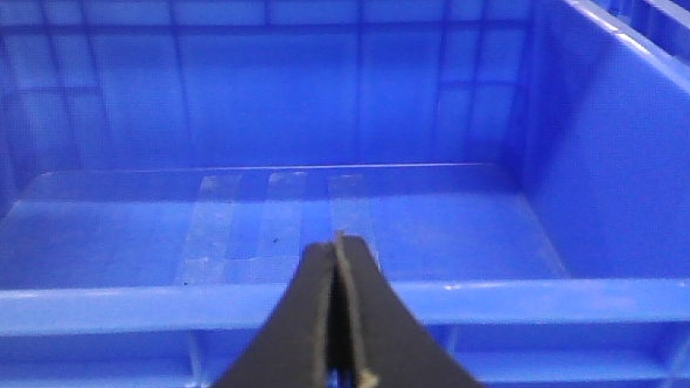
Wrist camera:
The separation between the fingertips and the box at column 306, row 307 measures 1.2 in.
